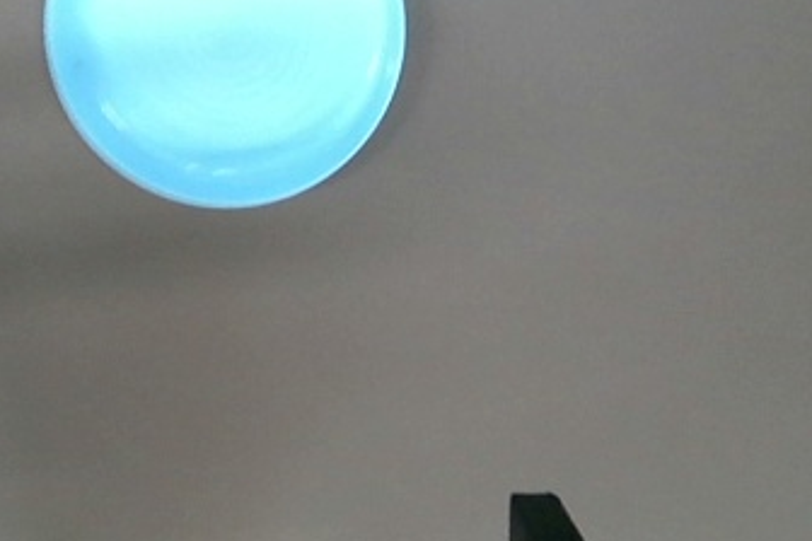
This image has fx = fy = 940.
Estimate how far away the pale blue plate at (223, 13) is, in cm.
49.4
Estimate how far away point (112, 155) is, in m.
0.51
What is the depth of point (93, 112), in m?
0.51
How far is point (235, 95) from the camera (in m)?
0.51
